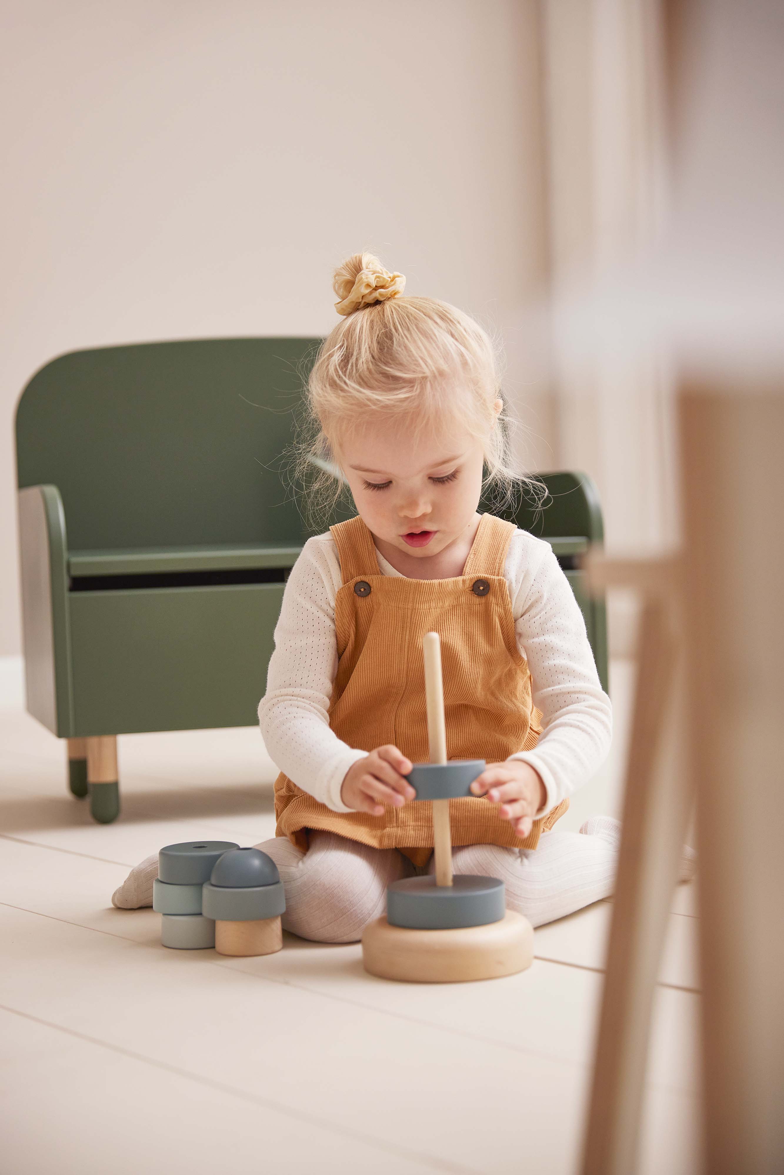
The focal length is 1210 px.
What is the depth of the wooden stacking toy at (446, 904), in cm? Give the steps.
Edges: (435, 633), (432, 982)
Actual size ≈ 24.8 cm
Size in pixels = √((435 - 432)² + (982 - 633)²) = 349 px
Distance from the camera = focal length × actual size / size in pixels = 1210 × 24.8 / 349 = 86.0 cm
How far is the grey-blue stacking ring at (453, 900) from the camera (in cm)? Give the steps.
Edges: (386, 905), (505, 899)
Actual size ≈ 8.5 cm
Size in pixels = √((505 - 386)² + (905 - 899)²) = 119 px
Distance from the camera = focal length × actual size / size in pixels = 1210 × 8.5 / 119 = 86.4 cm
